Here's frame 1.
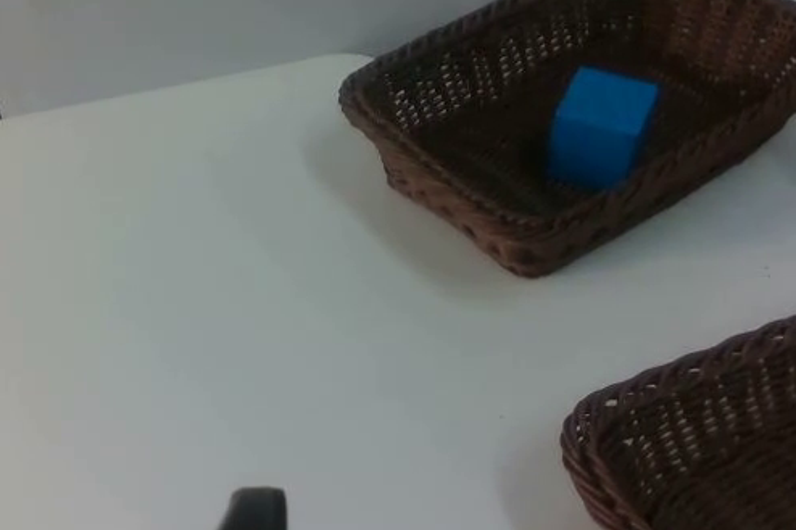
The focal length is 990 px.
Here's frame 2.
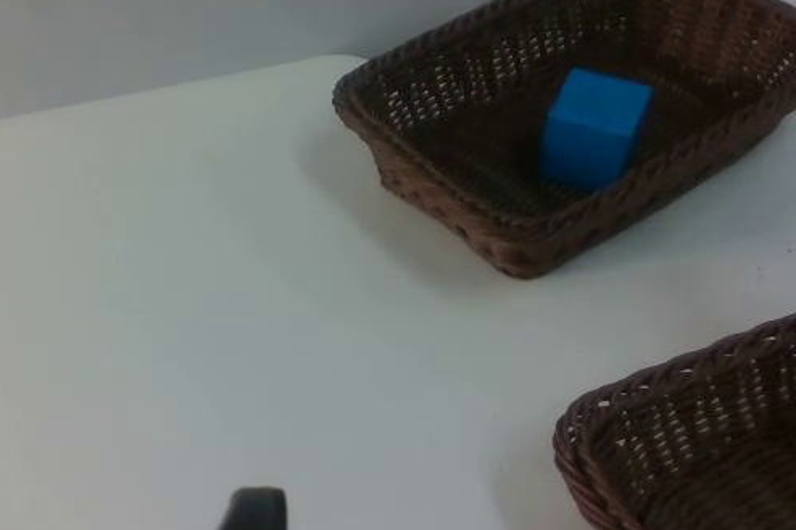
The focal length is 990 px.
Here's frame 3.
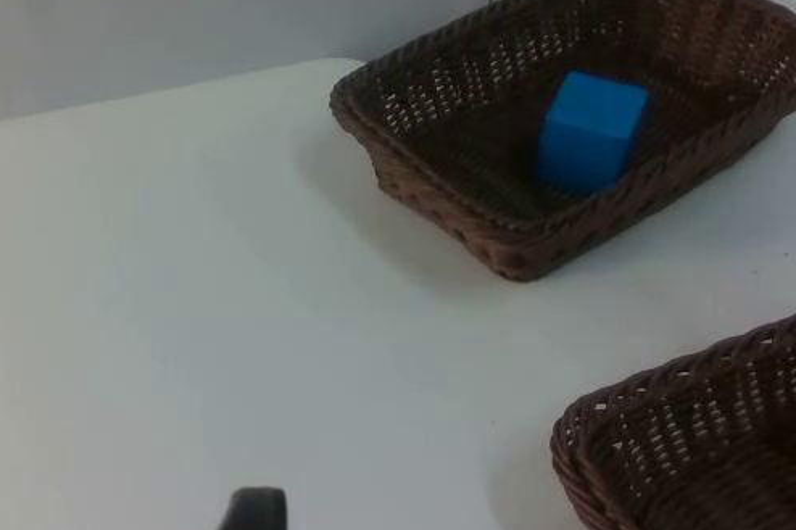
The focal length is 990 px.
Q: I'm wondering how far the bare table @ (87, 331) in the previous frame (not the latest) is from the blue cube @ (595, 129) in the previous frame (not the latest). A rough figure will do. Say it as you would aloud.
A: Three hundred twenty-four millimetres
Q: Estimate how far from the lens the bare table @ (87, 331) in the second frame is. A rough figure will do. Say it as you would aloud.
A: Five hundred ninety-eight millimetres
